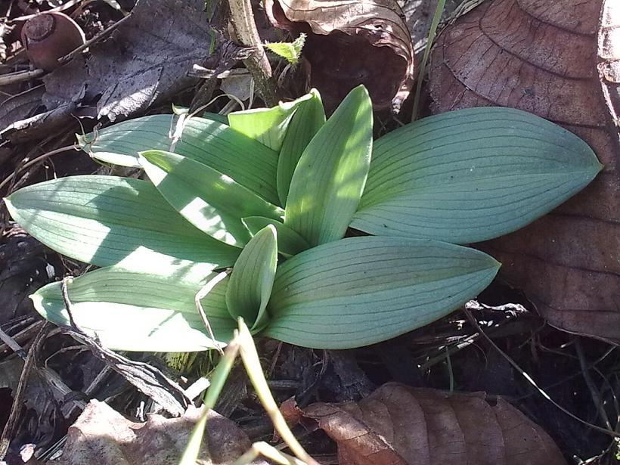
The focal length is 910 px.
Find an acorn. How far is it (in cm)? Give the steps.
Location: (51, 38)
Opposite edges: (26, 51), (79, 26)
Span in pixels = √((79 - 26)² + (51 - 26)²) = 59 px
Physical span ≈ 1.5 cm
Distance = focal length · physical span / span in pixels = 910 · 1.5 / 59 = 23.1 cm
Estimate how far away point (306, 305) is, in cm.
17.2
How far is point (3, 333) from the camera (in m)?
0.20
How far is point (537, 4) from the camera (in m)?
0.18
